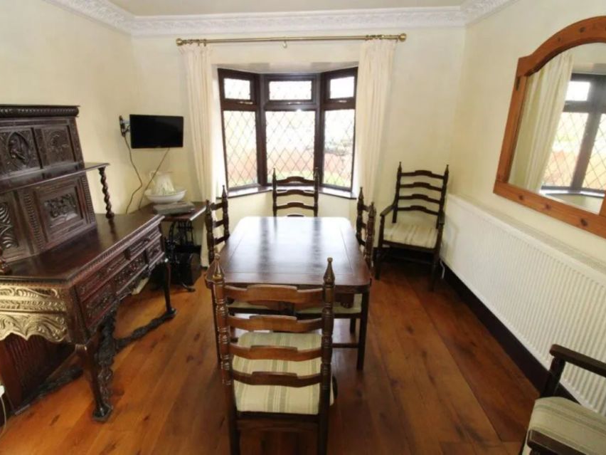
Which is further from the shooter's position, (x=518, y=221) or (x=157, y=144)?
(x=157, y=144)

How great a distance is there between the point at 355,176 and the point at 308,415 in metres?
2.41

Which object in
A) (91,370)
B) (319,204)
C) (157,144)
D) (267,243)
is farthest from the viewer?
(319,204)

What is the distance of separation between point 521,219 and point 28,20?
11.0 feet

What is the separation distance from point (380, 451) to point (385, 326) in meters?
1.03

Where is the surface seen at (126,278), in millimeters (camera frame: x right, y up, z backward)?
(-1083, -313, -1866)

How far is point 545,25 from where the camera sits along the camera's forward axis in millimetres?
1971

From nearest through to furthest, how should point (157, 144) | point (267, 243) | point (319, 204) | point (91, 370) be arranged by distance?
1. point (91, 370)
2. point (267, 243)
3. point (157, 144)
4. point (319, 204)

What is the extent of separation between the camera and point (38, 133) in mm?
1673

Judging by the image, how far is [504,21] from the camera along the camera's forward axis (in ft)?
7.76

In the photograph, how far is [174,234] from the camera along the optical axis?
337 cm

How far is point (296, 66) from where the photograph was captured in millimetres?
3218

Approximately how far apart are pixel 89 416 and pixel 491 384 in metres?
2.34

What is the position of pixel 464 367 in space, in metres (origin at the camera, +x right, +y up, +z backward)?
(1.05, -0.91, -2.09)

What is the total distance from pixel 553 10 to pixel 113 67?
318cm

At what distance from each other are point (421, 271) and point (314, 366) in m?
2.33

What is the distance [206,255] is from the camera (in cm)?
339

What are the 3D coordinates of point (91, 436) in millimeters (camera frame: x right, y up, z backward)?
(-1091, -1076, -1564)

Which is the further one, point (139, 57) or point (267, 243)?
point (139, 57)

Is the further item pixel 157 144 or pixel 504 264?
pixel 157 144

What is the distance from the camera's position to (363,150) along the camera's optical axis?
10.2 ft

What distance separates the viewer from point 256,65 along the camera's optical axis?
3152mm

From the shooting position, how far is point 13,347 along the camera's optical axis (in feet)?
5.46
